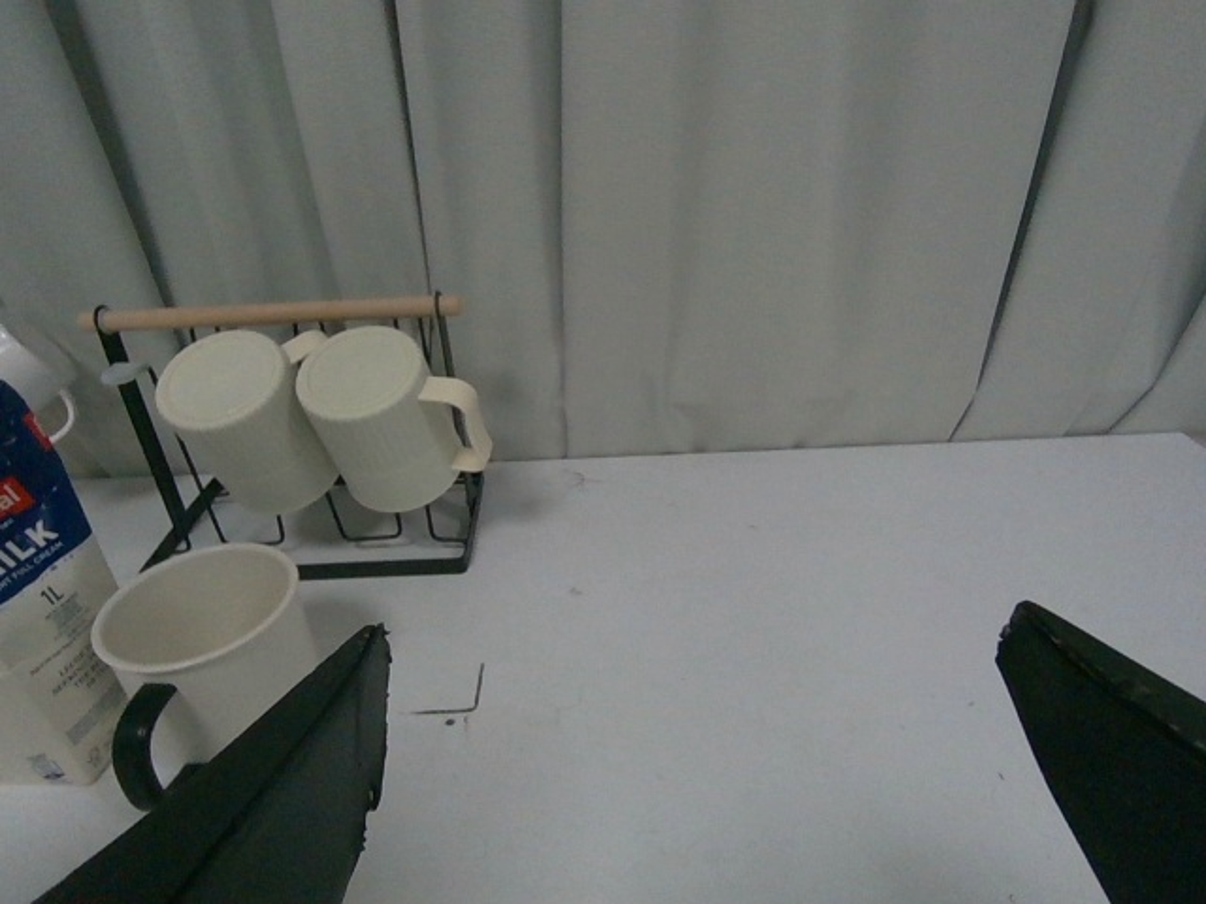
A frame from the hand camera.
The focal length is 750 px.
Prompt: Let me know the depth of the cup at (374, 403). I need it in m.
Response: It's roughly 0.427 metres from the lens.

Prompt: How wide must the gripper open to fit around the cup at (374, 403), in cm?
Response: 8.6 centimetres wide.

